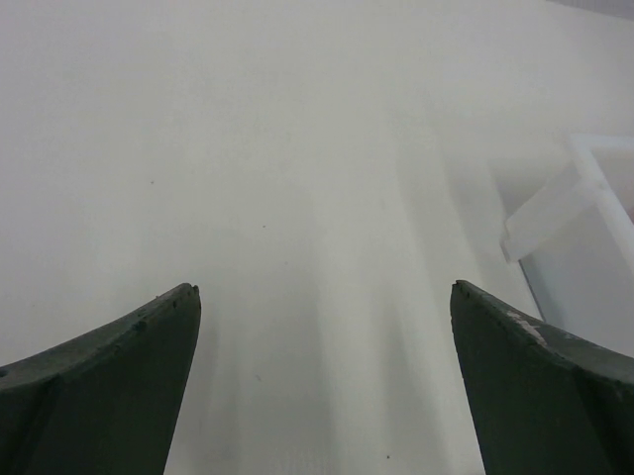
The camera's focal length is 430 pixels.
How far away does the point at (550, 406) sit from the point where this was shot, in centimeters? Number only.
8.1
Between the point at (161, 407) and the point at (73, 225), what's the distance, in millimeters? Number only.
144
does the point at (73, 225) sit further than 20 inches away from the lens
No
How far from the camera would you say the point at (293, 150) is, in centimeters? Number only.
27.9
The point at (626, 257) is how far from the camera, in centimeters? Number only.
19.4
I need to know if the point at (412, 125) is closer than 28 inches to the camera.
Yes
